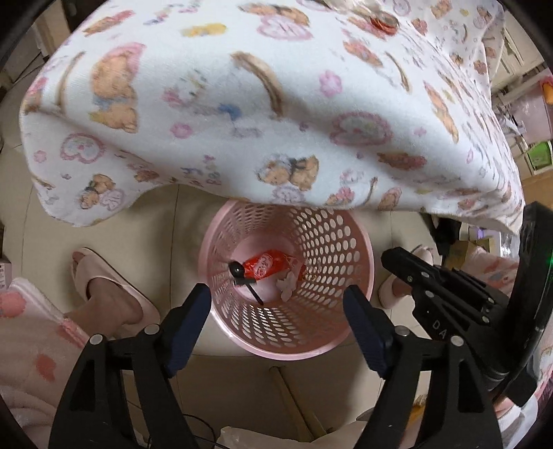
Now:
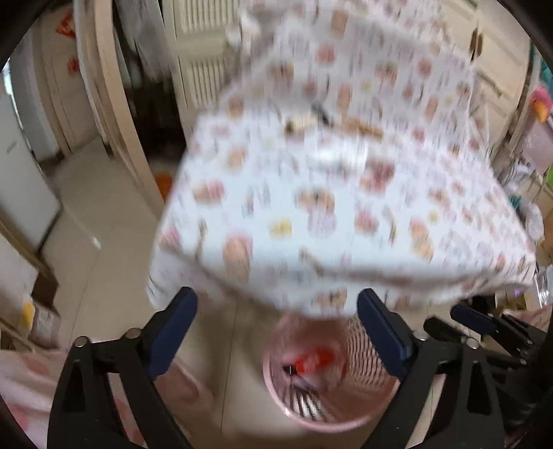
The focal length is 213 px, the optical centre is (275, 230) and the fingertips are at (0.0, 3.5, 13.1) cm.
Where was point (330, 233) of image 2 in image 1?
[301, 39]
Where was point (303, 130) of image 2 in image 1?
out of view
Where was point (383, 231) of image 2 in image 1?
[390, 71]
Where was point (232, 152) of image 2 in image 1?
out of view
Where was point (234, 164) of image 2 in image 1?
out of view
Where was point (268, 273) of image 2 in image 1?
[168, 99]
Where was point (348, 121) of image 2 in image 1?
out of view
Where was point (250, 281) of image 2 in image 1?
[143, 126]
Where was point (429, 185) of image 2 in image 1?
[436, 66]
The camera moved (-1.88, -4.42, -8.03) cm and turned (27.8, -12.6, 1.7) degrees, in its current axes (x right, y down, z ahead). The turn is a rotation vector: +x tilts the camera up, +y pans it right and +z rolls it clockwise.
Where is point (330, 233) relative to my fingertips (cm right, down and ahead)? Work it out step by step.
Same point in image 1: (301, 39)
Lens distortion: too large to triangulate
Depth ≈ 16.6 cm
Right of the camera = (x - centre x) * depth / focal length = (330 - 275) * 16.6 / 213 = 4.3 cm
Down from the camera = (y - centre y) * depth / focal length = (233 - 230) * 16.6 / 213 = 0.2 cm
Offset = (right, down, depth) - fingertips = (4.3, 0.2, 16.6) - (0.0, 3.5, 13.1) = (4.3, -3.3, 3.5) cm
Is that point where the fingertips would close? no
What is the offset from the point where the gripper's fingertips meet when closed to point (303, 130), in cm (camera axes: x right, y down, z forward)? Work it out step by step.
Same point in image 1: out of view, so can't triangulate
Depth ≈ 25.9 cm
Right of the camera ≈ 3.7 cm
Down from the camera ≈ -13.4 cm
Offset = (right, down, depth) - fingertips = (3.7, -13.4, 25.9) - (0.0, 3.5, 13.1) = (3.7, -16.9, 12.8) cm
Is that point where the fingertips would close? no
